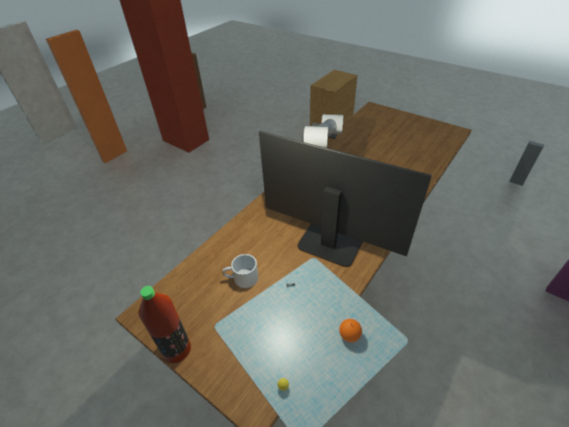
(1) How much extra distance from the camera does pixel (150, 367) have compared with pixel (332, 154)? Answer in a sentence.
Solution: Depth-wise, pixel (150, 367) exceeds pixel (332, 154) by 0.79m.
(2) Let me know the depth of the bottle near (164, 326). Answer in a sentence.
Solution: The bottle near (164, 326) sits 0.94m from the camera.
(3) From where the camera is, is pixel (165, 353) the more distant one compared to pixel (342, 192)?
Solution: Nope.
